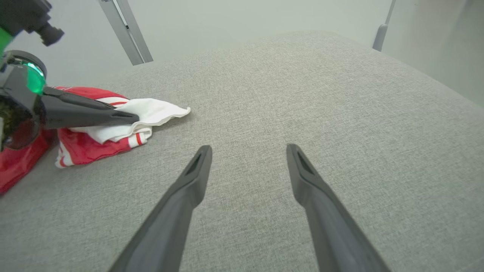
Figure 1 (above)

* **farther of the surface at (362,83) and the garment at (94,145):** The surface at (362,83)
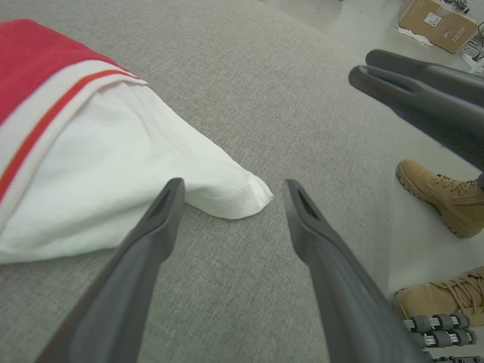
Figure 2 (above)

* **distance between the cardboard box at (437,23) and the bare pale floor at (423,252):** 2178 millimeters
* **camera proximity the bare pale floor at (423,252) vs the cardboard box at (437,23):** The bare pale floor
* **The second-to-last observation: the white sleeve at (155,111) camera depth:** 212 millimeters
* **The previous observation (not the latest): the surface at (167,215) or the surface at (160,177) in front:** The surface at (167,215)
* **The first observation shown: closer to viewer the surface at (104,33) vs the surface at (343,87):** The surface at (343,87)
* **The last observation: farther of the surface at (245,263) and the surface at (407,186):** The surface at (407,186)
